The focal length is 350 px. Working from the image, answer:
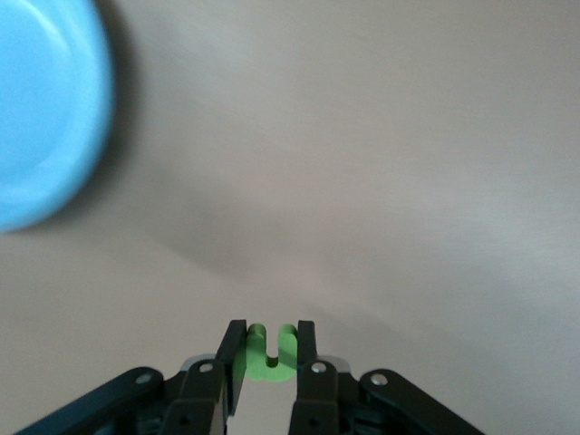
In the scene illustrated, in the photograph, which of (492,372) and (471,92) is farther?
(492,372)

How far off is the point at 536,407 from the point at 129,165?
0.324 metres

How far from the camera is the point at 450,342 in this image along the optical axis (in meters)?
0.238

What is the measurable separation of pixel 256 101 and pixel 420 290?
162 millimetres

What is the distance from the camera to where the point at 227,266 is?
0.791 feet

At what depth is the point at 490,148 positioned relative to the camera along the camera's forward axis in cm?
21.3

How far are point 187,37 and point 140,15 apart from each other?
0.032m

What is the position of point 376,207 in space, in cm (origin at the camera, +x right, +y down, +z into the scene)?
(5.4, -0.9, 22.5)

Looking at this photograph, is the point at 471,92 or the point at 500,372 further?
the point at 500,372

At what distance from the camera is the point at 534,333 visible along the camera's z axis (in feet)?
0.762

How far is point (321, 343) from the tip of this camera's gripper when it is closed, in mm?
90

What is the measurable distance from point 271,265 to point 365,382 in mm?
136

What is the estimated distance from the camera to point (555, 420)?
0.798 ft

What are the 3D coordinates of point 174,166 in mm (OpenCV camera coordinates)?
(-78, -36, 230)

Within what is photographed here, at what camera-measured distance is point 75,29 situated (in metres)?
0.212

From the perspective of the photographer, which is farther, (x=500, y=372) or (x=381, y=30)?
(x=500, y=372)

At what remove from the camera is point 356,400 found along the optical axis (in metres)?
0.109

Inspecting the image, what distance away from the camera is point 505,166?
0.214 meters

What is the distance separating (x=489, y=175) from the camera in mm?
216

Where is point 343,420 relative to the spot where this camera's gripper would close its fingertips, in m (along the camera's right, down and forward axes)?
(0.026, -0.001, -0.056)

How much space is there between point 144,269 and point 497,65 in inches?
10.24

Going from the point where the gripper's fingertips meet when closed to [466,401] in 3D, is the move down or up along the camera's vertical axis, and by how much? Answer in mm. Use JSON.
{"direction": "down", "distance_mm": 65}

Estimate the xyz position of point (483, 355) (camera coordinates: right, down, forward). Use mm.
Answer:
(130, 92, 238)

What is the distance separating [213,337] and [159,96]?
16.8cm

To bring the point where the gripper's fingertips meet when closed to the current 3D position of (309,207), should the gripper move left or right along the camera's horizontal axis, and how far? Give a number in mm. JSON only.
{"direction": "right", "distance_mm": 21}
